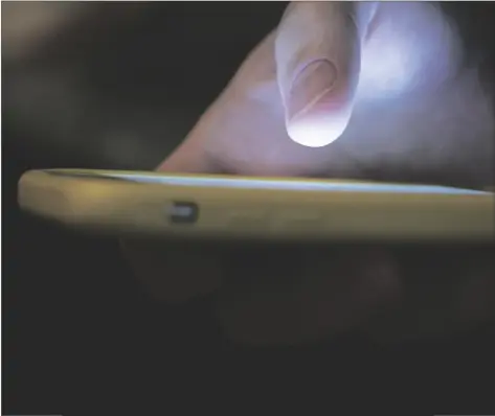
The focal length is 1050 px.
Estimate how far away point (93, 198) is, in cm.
21.5
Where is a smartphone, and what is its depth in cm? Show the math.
Pixel: (256, 207)
Endpoints: (18, 194), (491, 220)
Size in pixels = √((491 − 18)² + (220 − 194)²) = 474 px
Real size ≈ 9.6 cm
Depth = focal length × real size / size in pixels = 1050 × 9.6 / 474 = 21.3 cm
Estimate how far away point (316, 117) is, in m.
0.285
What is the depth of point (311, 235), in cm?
21.1
